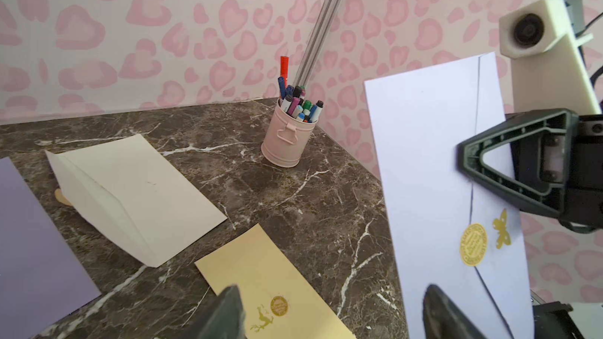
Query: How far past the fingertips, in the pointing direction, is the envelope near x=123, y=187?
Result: 241 mm.
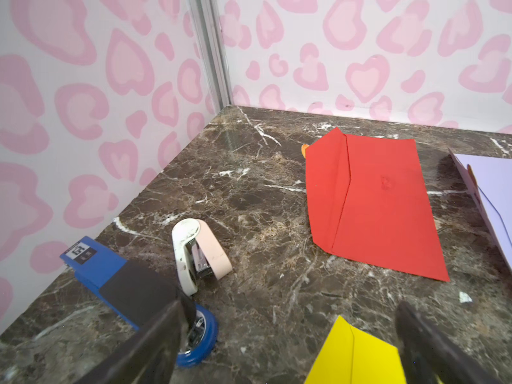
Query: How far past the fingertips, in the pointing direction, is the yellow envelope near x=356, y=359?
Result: 25 mm.
